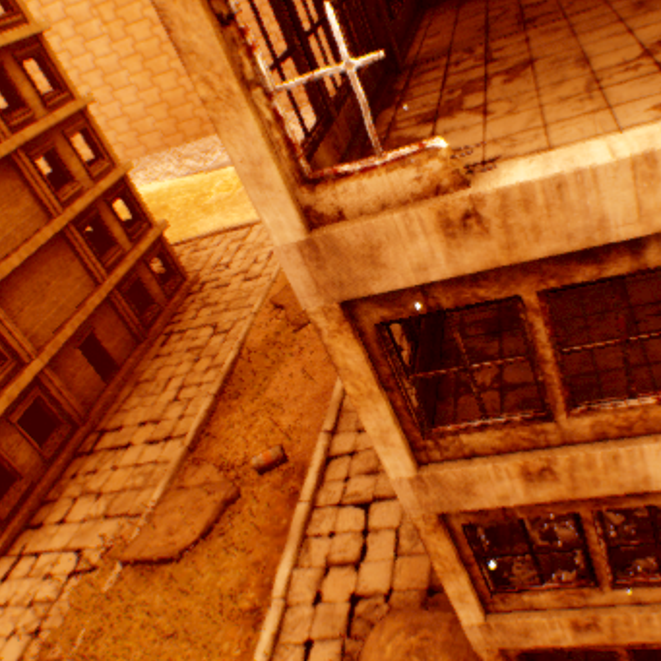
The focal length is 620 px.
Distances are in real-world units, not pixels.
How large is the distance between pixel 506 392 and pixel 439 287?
246 cm

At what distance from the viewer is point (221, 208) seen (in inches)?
1543

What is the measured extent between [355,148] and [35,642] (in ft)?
53.0

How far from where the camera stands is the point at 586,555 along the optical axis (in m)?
7.24

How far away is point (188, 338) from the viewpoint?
2733 centimetres

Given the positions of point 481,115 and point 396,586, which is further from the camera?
point 396,586

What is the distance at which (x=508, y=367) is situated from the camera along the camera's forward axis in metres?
7.53

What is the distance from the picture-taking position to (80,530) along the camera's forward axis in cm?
1974

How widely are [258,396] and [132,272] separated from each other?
10.2m

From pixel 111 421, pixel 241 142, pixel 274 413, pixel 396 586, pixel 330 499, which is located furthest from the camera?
pixel 111 421

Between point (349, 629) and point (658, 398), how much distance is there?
9428 millimetres

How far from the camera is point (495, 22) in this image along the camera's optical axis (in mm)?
9479

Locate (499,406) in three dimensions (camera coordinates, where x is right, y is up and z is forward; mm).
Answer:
(1992, -876, 7081)

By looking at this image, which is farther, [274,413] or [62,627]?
[274,413]

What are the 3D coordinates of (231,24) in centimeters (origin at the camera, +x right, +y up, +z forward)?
(-68, 218, 444)

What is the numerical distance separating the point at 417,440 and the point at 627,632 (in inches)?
163

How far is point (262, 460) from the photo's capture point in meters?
17.7

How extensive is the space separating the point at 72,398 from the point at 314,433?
10.3m

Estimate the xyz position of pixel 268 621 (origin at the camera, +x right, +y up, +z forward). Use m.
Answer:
(-1.23, -6.17, 13.60)

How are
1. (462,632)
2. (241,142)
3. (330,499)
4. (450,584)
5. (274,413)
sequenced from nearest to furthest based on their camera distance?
1. (241,142)
2. (450,584)
3. (462,632)
4. (330,499)
5. (274,413)

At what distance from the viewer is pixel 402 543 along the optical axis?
45.5 ft

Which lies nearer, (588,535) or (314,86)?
(314,86)

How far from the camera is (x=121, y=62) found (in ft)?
170
